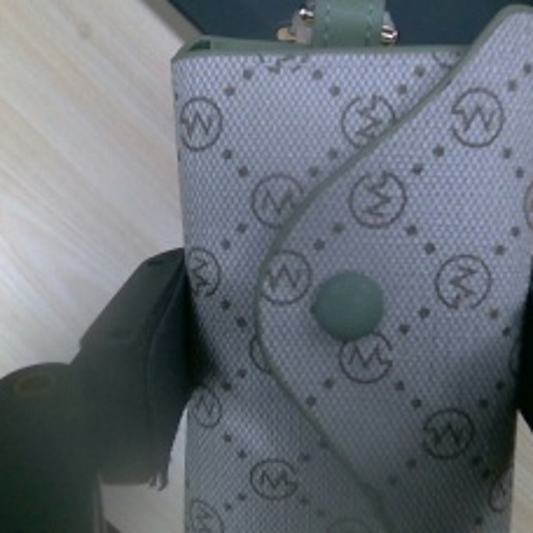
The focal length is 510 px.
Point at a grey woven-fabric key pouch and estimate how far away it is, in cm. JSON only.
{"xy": [363, 312], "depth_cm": 7.0}
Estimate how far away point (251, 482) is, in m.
0.080
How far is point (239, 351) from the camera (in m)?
0.077
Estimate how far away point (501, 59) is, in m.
0.065
